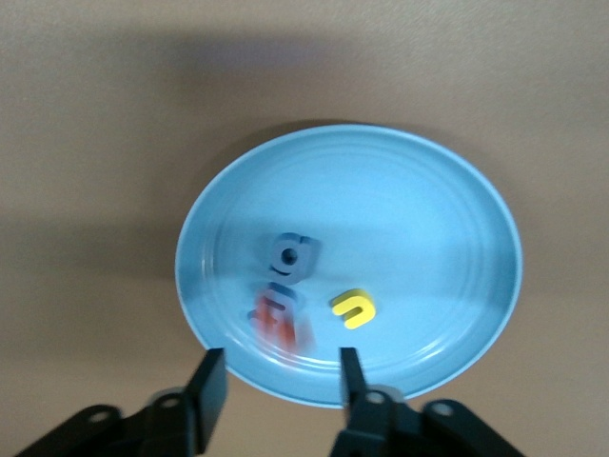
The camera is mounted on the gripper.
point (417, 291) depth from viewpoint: 9.0 in
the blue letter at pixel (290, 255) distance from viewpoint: 8.9 in
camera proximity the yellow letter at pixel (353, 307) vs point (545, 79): point (545, 79)
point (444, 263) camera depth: 8.6 in
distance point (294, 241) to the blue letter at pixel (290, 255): 0.5 in
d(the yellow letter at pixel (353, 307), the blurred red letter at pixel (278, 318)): 1.9 in
